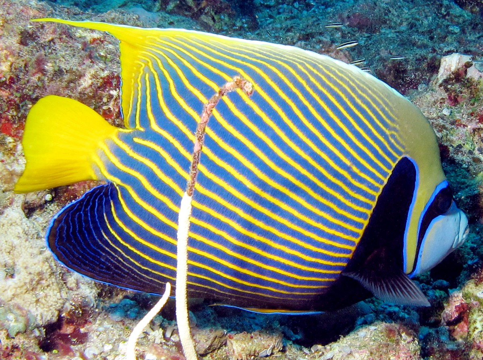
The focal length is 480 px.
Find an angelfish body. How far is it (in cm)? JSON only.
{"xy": [259, 178], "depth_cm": 32.1}
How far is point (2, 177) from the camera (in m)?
0.479
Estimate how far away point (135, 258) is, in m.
0.332
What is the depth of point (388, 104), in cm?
35.4
